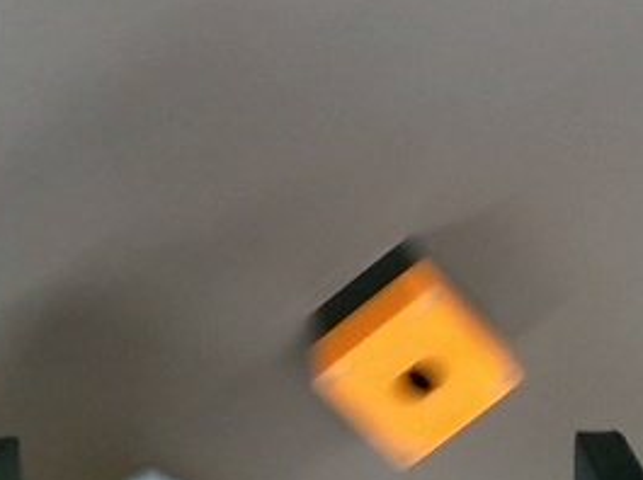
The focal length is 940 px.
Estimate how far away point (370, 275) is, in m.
0.53
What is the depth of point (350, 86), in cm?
50.0
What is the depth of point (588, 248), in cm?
54.9
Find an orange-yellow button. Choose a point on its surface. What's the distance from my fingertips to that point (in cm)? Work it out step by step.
Where the fingertips would meet: at (297, 452), depth: about 16.4 cm
Orange-yellow button: at (411, 362), depth: about 48.4 cm
Ahead = object depth - fingertip depth = 48.4 - 16.4 = 32.0 cm
Right of the fingertips: about 3.7 cm
Down from the fingertips: about 7.0 cm
Total distance = sqrt(ahead^2 + right^2 + down^2) = sqrt(32.0^2 + 3.7^2 + 7.0^2) = 33.0 cm
